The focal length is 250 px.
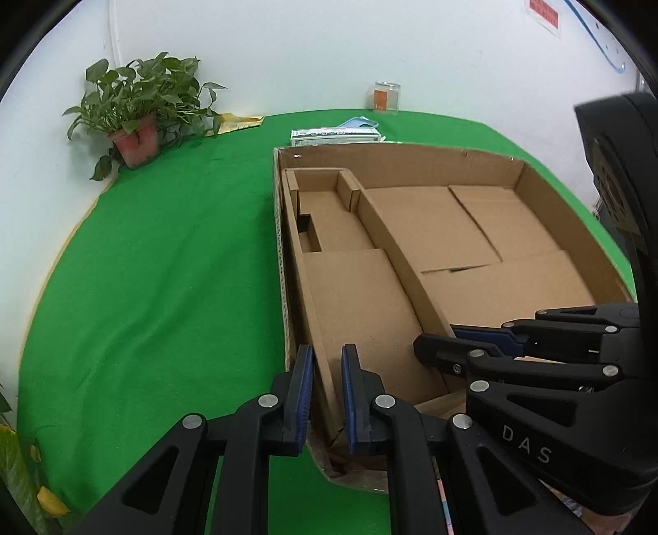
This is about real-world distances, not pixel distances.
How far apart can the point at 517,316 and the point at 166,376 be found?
37.4 cm

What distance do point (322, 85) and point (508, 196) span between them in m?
0.66

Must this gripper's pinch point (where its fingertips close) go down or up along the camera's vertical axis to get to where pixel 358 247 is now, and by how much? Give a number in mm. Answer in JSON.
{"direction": "up", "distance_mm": 72}

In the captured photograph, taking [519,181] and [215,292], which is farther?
[519,181]

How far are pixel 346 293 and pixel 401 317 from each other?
0.05 meters

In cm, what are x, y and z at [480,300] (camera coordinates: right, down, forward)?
(16.1, 1.5, 23.4)

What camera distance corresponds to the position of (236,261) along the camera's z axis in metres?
0.30

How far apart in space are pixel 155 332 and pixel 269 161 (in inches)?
15.16

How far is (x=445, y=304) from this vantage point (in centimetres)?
23.2

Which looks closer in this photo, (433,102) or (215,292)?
(215,292)

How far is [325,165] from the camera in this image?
1.047 feet

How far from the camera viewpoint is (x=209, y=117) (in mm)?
595

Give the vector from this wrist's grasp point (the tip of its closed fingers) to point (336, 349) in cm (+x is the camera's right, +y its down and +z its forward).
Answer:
(0.5, 0.8, 3.7)

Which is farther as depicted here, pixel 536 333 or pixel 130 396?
pixel 130 396

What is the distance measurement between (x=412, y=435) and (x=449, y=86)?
1084mm

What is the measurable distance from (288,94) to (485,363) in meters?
0.88

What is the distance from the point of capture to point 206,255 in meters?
0.30

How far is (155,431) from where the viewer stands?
0.555 feet

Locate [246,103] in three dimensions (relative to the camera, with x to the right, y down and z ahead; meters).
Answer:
(-0.269, -0.596, 0.637)

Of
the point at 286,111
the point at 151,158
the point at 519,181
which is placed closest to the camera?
the point at 519,181

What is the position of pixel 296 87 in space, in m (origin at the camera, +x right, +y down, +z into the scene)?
(-0.105, -0.638, 0.629)

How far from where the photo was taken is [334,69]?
59.4 cm

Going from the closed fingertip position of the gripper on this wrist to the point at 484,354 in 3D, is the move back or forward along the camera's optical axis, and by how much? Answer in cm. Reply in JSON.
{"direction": "back", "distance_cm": 2.2}

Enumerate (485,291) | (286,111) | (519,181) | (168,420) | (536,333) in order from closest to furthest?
(536,333)
(168,420)
(485,291)
(519,181)
(286,111)

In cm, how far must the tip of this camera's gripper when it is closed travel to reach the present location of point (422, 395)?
7.7

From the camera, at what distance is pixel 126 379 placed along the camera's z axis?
0.20 metres

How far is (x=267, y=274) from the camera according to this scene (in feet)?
0.93
